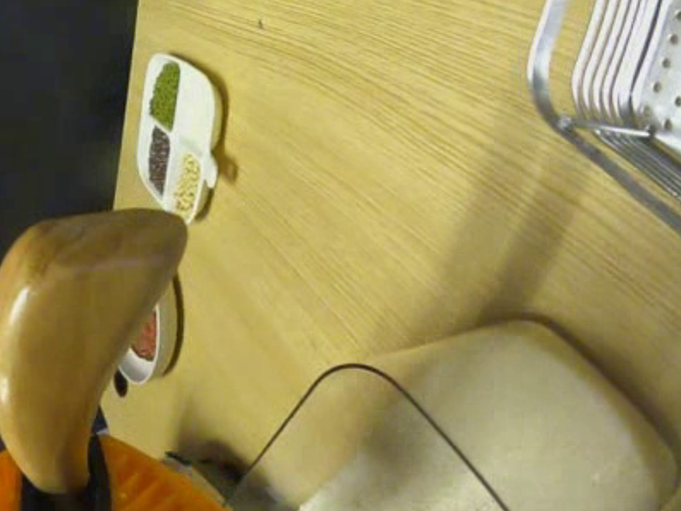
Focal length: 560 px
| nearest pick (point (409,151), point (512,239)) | point (512,239) |
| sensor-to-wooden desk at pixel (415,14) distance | 28.9 centimeters |
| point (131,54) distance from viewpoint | 63.0 centimeters |
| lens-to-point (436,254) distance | 31.5 centimeters |
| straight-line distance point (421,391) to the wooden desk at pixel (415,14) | 23.1 centimeters |
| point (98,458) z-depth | 11.9 centimeters |
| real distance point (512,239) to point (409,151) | 8.9 centimeters |
